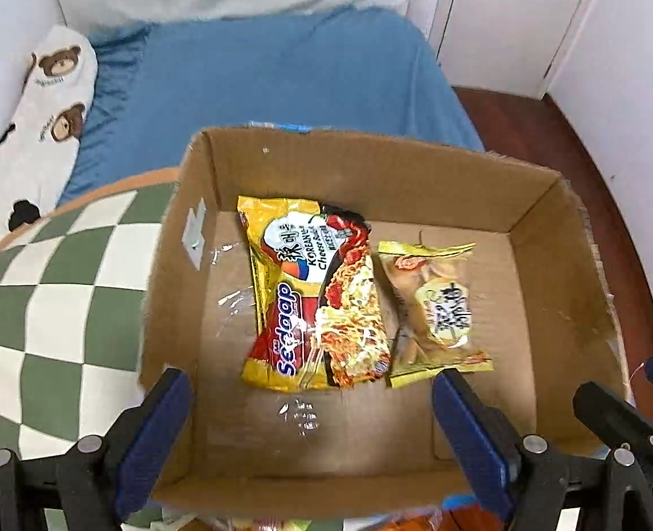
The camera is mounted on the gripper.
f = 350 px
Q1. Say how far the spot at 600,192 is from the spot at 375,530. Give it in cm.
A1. That's roughly 205.3cm.

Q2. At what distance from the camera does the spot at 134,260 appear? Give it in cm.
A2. Depth: 29.5cm.

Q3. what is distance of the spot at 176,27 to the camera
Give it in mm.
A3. 1072mm from the camera.

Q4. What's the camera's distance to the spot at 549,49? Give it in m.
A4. That's 1.407m.

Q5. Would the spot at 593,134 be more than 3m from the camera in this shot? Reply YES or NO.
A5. NO.

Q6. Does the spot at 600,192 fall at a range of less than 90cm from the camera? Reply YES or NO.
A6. NO.

